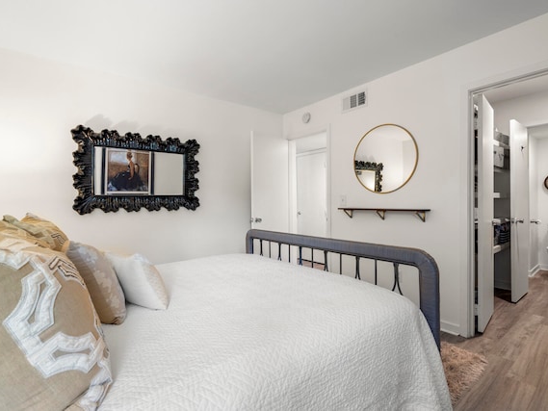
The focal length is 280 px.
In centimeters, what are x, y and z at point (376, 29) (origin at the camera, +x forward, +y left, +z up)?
(211, -75, 130)

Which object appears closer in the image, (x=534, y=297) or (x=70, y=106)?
(x=70, y=106)

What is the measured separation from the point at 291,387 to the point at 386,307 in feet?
1.87

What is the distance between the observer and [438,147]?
2.54m

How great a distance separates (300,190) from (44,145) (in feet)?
13.3

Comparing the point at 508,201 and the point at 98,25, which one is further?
the point at 508,201

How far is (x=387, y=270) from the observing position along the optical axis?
2963mm

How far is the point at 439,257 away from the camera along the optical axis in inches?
100

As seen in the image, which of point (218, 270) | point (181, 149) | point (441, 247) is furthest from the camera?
point (181, 149)

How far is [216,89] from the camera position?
3.16 metres

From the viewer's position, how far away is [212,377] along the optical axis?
2.45ft

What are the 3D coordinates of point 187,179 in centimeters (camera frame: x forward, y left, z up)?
(320, 98, 29)

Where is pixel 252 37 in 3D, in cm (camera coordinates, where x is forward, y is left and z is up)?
(218, 16, 129)

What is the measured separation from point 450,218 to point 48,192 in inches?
137

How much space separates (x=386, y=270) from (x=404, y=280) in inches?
7.5

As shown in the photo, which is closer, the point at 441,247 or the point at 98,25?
the point at 98,25

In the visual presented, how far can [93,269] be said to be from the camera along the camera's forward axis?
3.56 ft

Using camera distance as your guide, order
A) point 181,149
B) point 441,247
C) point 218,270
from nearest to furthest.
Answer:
1. point 218,270
2. point 441,247
3. point 181,149

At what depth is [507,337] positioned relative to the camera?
243cm

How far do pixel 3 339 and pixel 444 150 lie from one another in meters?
2.91

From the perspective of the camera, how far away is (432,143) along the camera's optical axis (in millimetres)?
2574

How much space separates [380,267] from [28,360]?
294 centimetres

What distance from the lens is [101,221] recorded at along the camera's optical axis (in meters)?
2.68
